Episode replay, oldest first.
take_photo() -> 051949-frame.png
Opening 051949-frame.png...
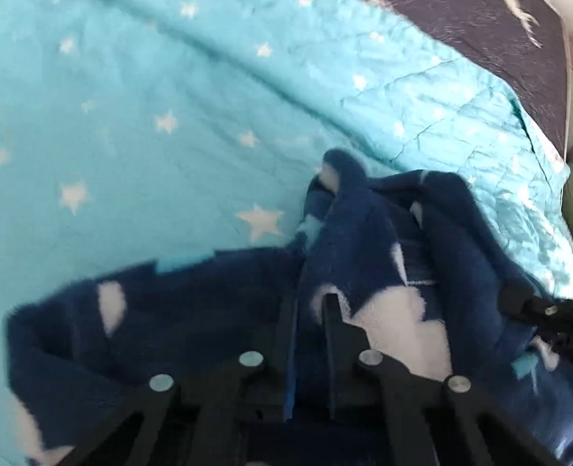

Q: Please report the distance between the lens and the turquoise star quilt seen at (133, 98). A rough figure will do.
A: Somewhere near 25cm.
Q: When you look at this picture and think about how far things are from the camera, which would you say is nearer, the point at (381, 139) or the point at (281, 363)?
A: I'd say the point at (281, 363).
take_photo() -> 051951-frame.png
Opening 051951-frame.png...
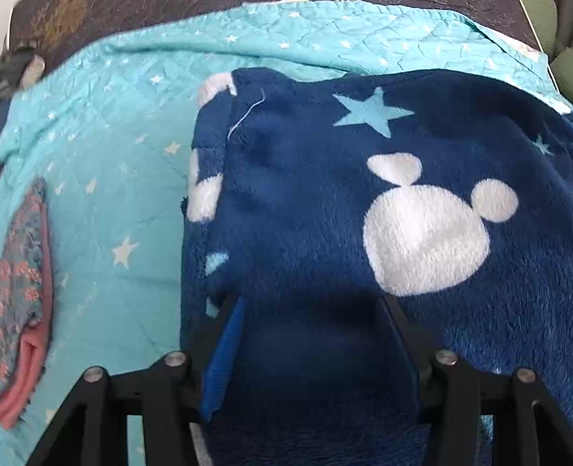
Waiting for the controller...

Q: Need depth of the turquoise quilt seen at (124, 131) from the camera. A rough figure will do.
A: Looks like 35cm.
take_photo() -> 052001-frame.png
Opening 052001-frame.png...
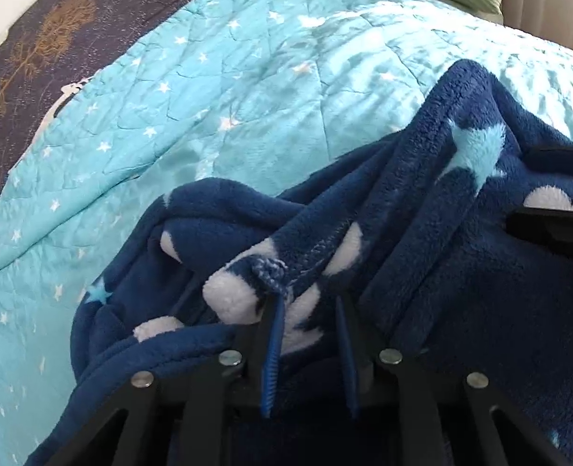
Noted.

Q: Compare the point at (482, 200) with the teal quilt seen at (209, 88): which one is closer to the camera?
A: It's the point at (482, 200).
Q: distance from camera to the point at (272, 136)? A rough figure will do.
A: Maybe 23cm.
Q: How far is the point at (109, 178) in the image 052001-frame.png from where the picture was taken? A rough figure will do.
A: It's roughly 38cm from the lens.
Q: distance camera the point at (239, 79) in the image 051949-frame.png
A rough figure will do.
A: Close to 29cm.
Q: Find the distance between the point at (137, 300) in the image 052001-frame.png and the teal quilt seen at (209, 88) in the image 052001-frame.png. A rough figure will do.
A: About 40cm apart.
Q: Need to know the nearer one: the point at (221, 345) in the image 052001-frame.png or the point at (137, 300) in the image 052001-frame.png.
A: It looks like the point at (221, 345) in the image 052001-frame.png is nearer.
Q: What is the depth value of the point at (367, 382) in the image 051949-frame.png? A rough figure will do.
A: 7cm.
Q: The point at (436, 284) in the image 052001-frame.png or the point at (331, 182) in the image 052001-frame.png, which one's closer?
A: The closer one is the point at (436, 284) in the image 052001-frame.png.
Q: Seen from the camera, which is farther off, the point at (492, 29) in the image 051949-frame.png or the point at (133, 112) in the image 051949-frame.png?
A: I'd go with the point at (492, 29) in the image 051949-frame.png.
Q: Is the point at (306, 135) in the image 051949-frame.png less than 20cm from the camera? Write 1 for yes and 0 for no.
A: 0
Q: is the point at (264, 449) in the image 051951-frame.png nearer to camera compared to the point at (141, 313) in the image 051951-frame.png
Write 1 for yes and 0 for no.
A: 1
